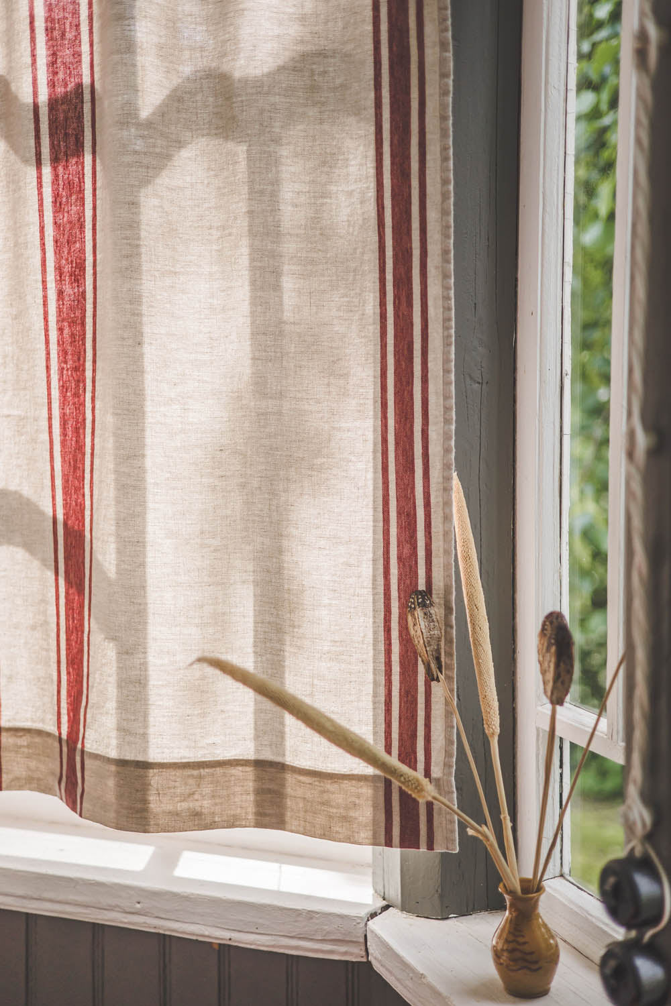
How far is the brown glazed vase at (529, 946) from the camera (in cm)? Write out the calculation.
Opposite edges: (520, 877), (549, 992)
True span ≈ 12.7 cm
Apparent span = √((549 − 520)² + (992 − 877)²) = 119 px
Focal length ≈ 720 px
Depth = focal length × true span / apparent span = 720 × 12.7 / 119 = 76.8 cm
